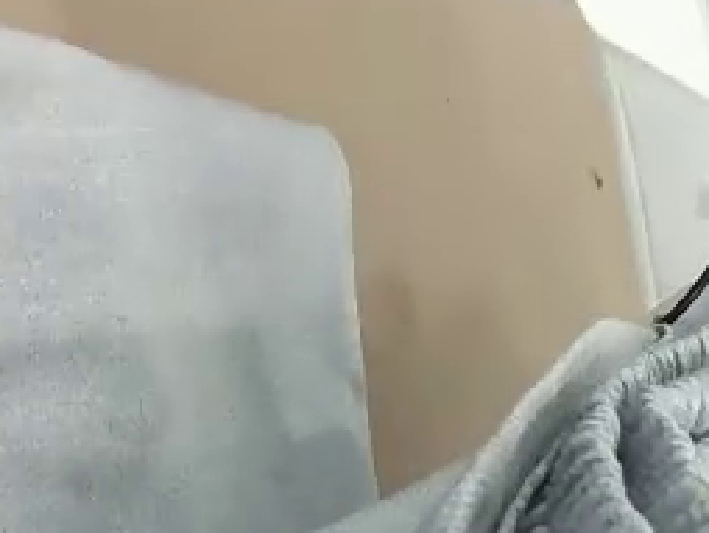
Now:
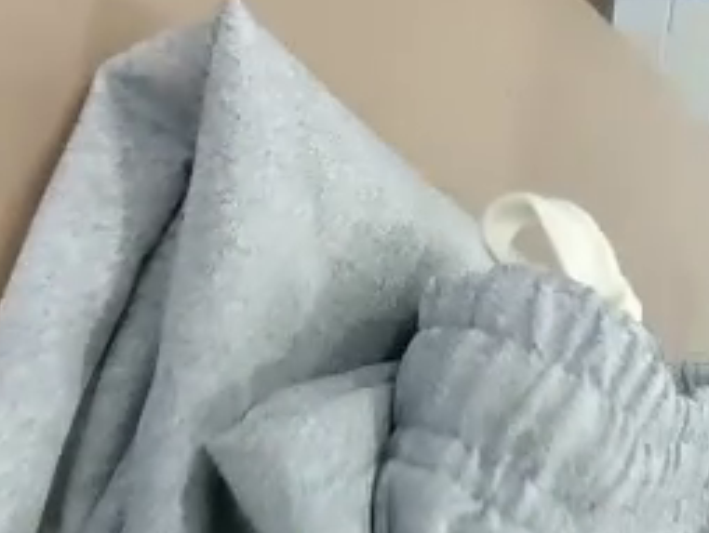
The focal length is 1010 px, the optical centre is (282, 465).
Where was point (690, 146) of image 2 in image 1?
out of view
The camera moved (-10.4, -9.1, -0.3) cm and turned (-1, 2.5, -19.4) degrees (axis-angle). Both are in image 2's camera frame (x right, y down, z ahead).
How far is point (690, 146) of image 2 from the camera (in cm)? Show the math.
In image 1: out of view, so can't triangulate
Depth: about 38.3 cm
